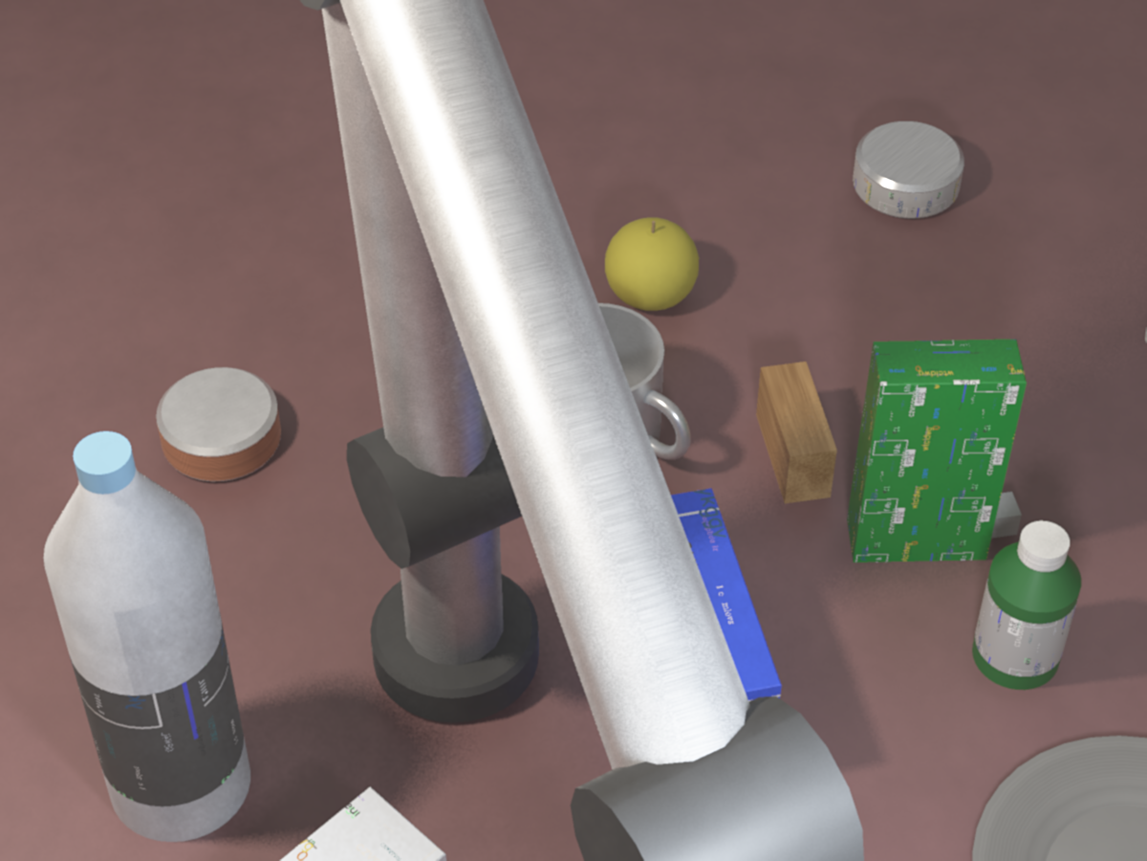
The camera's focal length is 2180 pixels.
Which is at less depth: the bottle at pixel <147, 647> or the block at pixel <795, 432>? Looks like the bottle.
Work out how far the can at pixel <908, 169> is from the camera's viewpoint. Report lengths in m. The camera is 1.71 meters from the can at pixel <908, 169>.
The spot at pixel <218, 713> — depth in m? It's 1.28 meters away.
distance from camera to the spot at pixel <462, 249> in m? Maybe 0.96 meters.
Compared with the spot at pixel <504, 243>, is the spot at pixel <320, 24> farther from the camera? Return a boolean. True
